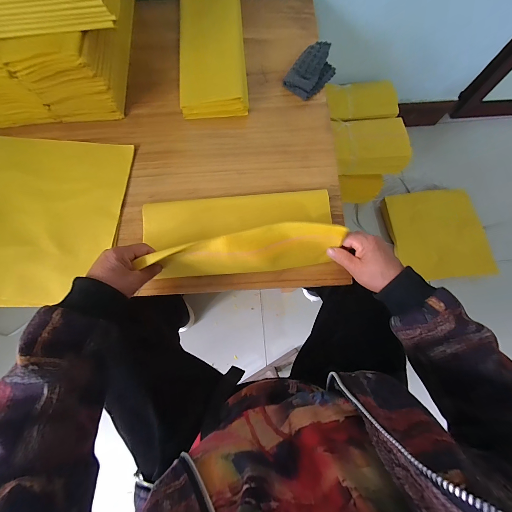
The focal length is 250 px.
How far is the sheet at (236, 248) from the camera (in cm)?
38.0
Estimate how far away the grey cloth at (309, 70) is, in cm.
48.5
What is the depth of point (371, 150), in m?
0.666
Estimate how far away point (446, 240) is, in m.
0.820
